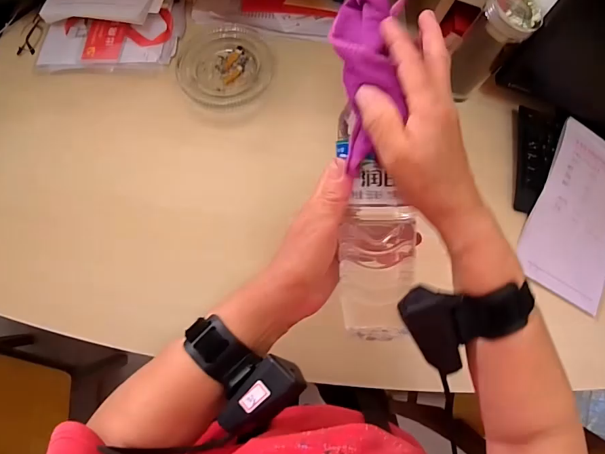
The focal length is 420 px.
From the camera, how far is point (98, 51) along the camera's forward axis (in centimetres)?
52.5

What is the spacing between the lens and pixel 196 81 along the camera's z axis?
0.533 metres

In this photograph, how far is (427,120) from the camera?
0.253m

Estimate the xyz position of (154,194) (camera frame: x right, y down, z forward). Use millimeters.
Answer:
(-184, -40, 497)

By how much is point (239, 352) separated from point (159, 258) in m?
0.260

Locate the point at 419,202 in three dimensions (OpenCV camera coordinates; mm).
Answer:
(76, -16, 264)

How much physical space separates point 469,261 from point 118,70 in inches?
20.18

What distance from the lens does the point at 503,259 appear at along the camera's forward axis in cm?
26.0

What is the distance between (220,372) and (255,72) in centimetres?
40.6

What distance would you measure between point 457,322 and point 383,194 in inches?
4.17

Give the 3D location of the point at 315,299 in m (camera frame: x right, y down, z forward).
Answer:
(0.009, 0.055, 0.314)

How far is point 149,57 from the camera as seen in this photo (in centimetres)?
53.4

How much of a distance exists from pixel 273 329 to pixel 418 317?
4.20 inches

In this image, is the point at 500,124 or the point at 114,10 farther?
the point at 500,124

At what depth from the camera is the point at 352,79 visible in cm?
28.3

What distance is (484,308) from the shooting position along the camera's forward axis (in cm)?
26.6

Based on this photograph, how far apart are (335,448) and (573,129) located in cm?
57.4

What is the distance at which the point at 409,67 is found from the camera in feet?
0.855

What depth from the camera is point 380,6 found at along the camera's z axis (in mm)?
278
